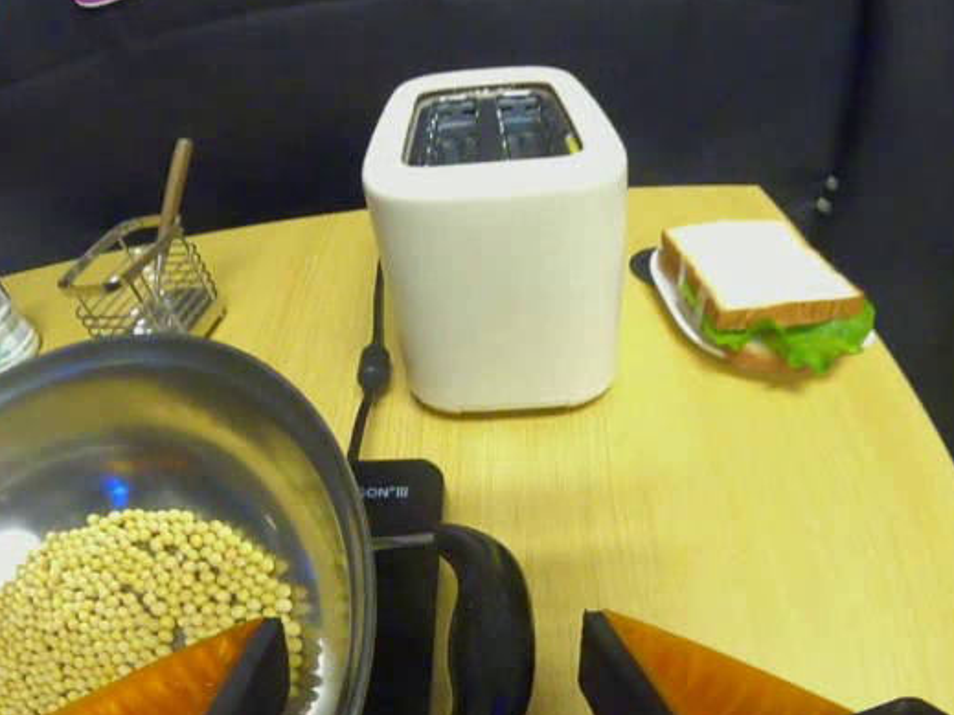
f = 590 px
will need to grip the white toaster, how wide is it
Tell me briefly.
I'd estimate 0.116 m.
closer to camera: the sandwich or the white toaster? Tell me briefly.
Should be the white toaster.
